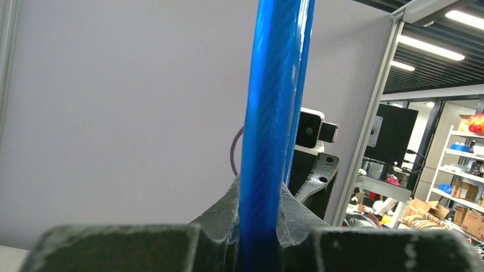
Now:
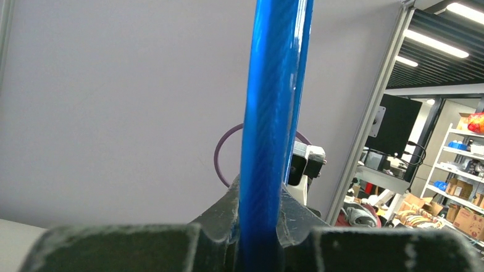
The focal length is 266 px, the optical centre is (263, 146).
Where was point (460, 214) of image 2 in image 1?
[468, 217]
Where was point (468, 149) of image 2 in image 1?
[471, 151]
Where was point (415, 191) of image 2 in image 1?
[420, 196]
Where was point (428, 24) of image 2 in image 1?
[422, 30]
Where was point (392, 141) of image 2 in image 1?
[392, 150]
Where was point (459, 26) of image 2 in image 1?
[453, 29]
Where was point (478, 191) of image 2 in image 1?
out of view
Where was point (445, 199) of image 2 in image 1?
[451, 202]
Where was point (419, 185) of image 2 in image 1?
[424, 189]
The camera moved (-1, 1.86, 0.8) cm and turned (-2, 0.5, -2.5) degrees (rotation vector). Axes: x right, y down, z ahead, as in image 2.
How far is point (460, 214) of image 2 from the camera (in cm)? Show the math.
In image 1: (468, 217)
Lens distortion: small
Without the rotation = (468, 217) rotated by (2, -0.5, 2.5) degrees = (459, 215)
Disparity in x = 459 − 460 = -1 px, too small to triangulate
Estimated depth ≈ 372.5 cm
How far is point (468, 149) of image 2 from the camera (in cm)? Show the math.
In image 1: (471, 151)
Lens distortion: small
Without the rotation = (471, 151) rotated by (2, -0.5, 2.5) degrees = (467, 151)
Disparity in y = 151 − 149 = 2 px, too small to triangulate
Estimated depth ≈ 398.5 cm
